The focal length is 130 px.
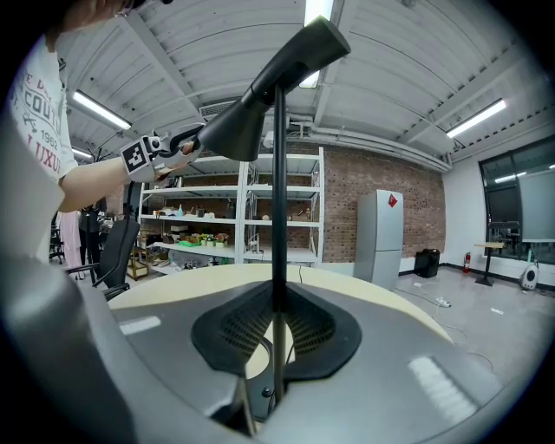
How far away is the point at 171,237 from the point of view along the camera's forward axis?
1745 millimetres

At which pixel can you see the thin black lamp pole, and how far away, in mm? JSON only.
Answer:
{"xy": [278, 191], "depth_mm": 105}

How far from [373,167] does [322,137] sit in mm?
1161

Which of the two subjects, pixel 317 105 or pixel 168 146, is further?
pixel 317 105

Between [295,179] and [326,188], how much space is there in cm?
55.6

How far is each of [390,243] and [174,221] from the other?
3.625 meters

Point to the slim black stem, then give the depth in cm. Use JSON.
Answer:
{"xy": [278, 173], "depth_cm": 10.5}

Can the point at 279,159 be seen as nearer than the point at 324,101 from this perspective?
Yes

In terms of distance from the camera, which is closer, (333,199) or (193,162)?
(193,162)

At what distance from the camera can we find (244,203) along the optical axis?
5.034 feet

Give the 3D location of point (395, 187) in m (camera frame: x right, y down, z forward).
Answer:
(2.290, -0.621, 2.047)

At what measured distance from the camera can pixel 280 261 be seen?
10.5cm

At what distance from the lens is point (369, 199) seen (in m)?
1.652

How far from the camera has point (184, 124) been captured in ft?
6.285

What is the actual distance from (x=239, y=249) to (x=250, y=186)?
0.754 metres

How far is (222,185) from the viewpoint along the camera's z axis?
2153 millimetres

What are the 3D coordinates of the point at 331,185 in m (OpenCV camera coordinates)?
(0.891, -0.585, 2.123)

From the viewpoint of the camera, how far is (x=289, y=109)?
5.796 feet

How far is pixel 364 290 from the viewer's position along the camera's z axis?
457 mm
